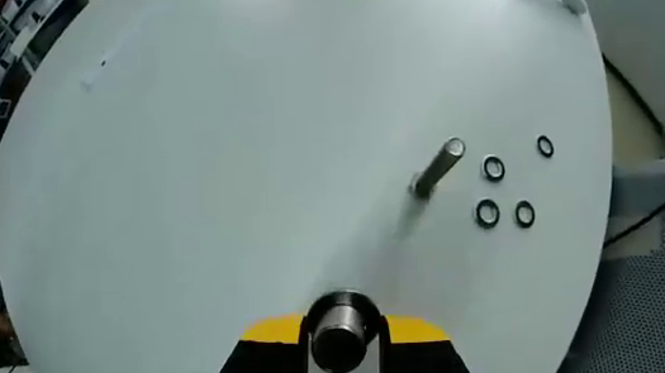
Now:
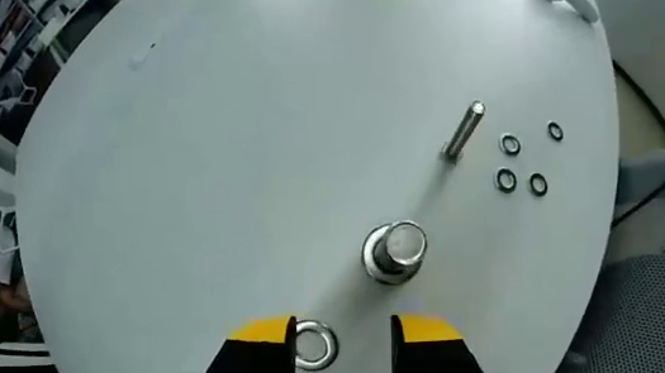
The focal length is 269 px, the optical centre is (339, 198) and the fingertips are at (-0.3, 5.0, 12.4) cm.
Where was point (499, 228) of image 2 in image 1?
[481, 261]
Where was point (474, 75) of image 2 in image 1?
[451, 83]
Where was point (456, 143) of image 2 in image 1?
[429, 181]
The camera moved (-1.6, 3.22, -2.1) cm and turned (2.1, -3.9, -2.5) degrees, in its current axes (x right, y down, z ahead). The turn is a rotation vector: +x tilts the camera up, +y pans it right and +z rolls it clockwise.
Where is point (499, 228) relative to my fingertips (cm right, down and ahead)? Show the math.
In image 1: (481, 261)
Lens distortion: too large to triangulate
Depth ≈ 16.5 cm
Right of the camera ≈ 11.3 cm
Down from the camera ≈ 2.1 cm
From the fingertips = (right, down, depth) − fingertips = (11.3, 2.1, 16.5) − (-0.3, 5.0, 12.4) = (11.6, -2.9, 4.1) cm
Between the fingers? no
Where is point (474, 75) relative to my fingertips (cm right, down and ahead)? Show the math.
In image 1: (451, 83)
Lens distortion: too large to triangulate
Depth ≈ 20.3 cm
Right of the camera ≈ 12.2 cm
Down from the camera ≈ -11.2 cm
From the fingertips = (right, down, depth) − fingertips = (12.2, -11.2, 20.3) − (-0.3, 5.0, 12.4) = (12.5, -16.2, 7.9) cm
Between the fingers? no
